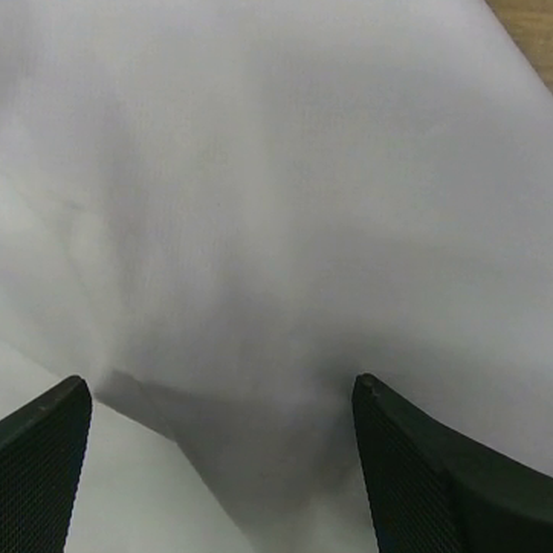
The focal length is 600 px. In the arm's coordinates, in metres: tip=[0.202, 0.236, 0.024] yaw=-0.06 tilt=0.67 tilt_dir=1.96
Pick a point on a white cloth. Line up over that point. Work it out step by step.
White cloth: at (216, 177)
Where the gripper would land: (235, 370)
Offset right in the image ≈ -0.003 m
Offset up in the image ≈ 0.051 m
Image right, in the arm's axes = (cos(yaw), sin(yaw)) = (cos(-0.06), sin(-0.06)) = (0.998, -0.060)
Image up, in the arm's axes = (-sin(yaw), cos(yaw)) = (0.060, 0.998)
Move = offset right · image right + offset up · image up = -0.003 · (0.998, -0.060) + 0.051 · (0.060, 0.998) = (0.000, 0.051) m
New position = tip + move = (0.202, 0.236) + (0.000, 0.051) = (0.202, 0.287) m
Length of the move = √(0.000² + 0.051²) = 0.051 m
Already lined up (within 0.02 m)? 0.051 ≥ 0.02, so no
